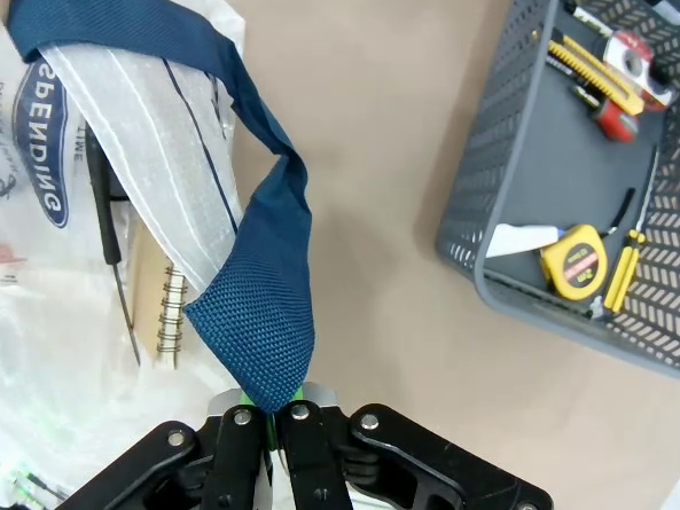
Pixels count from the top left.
Tell me if the yellow tape measure at pixel (x=568, y=265) is nearer to the camera than 0.7 m. (Y/N) -> Y
how far is the yellow tape measure at pixel (x=568, y=265) from pixel (x=464, y=236) in real life
No need to be exact. Use a full sentence. -> The vector from pixel (x=464, y=236) to the yellow tape measure at pixel (x=568, y=265) has a length of 0.14 m.
Tell me which of pixel (x=447, y=216) and pixel (x=171, y=437) sits nearer to the lens. Use a full sentence. -> Comparing pixel (x=447, y=216) with pixel (x=171, y=437), the nearer to the camera is pixel (x=171, y=437).
How far does pixel (x=341, y=182) lie from the point of view of this shot? No need to be exact. Use a full sentence. -> The estimated depth of pixel (x=341, y=182) from the camera is 0.34 m.
Work out how far pixel (x=562, y=471) is from the camera's viewpoint. No need to be exact. Tell me briefly. -> From the lens, pixel (x=562, y=471) is about 0.35 m away.
Depth estimate for pixel (x=422, y=188), please. No need to be exact. Tell me briefly. -> The camera depth at pixel (x=422, y=188) is 0.34 m.
